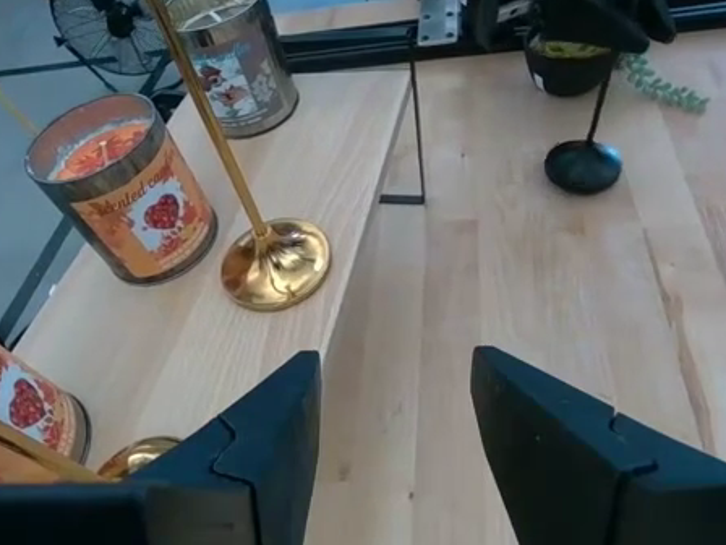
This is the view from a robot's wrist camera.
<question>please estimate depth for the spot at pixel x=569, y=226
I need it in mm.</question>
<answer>485 mm.</answer>
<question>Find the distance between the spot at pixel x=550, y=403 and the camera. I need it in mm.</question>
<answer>79 mm.</answer>
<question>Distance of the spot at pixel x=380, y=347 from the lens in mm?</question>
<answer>441 mm.</answer>
